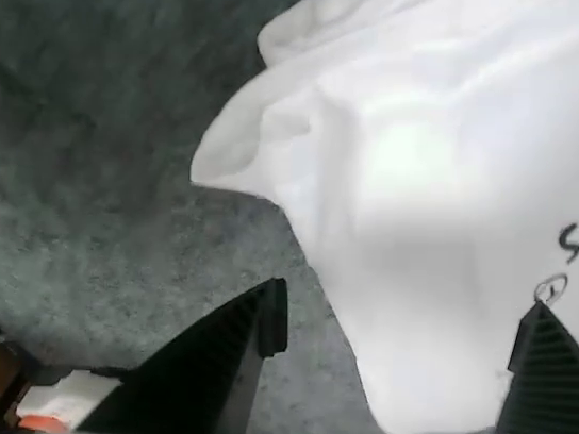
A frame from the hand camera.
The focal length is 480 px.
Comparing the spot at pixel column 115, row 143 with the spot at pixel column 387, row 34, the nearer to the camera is the spot at pixel column 387, row 34.
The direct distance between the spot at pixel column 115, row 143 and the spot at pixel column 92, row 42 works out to 0.027 m.
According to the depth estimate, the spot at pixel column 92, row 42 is 0.120 m from the camera.
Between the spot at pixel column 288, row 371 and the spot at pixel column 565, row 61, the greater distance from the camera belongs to the spot at pixel column 288, row 371.
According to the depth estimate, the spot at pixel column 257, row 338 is 0.113 m from the camera.
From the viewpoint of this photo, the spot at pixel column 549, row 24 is 0.105 m away.
